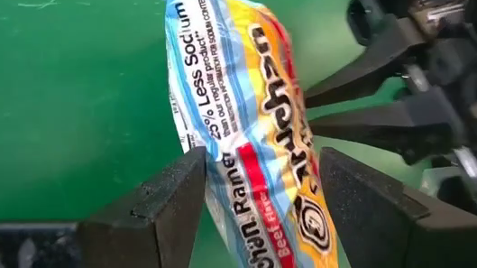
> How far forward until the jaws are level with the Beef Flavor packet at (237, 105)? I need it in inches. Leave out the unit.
0.2
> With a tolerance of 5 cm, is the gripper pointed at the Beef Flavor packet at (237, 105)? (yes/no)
Yes.
